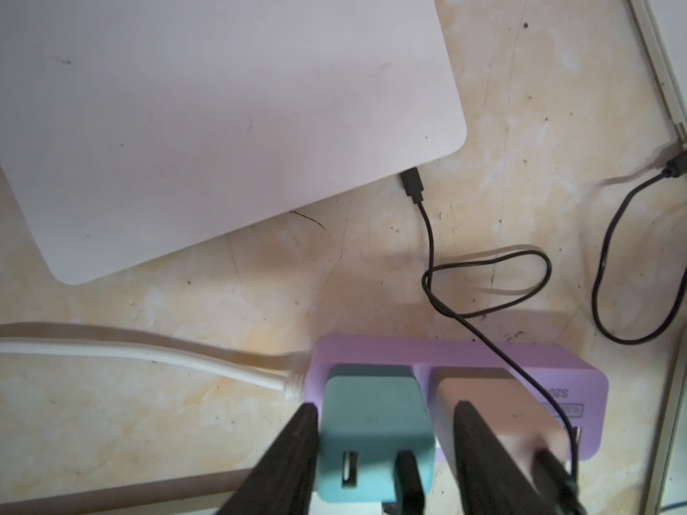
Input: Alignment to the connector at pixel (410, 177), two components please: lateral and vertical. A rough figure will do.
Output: 1 cm right and 5 cm up.
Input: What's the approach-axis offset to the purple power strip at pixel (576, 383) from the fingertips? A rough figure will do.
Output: Approx. 4 cm.
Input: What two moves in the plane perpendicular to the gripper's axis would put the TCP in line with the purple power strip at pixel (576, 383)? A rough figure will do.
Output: 10 cm right and 3 cm down.
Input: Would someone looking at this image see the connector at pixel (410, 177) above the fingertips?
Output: Yes.
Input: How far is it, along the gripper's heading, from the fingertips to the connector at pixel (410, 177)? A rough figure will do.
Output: Approx. 9 cm.
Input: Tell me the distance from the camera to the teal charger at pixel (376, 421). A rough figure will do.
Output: Approx. 9 cm.
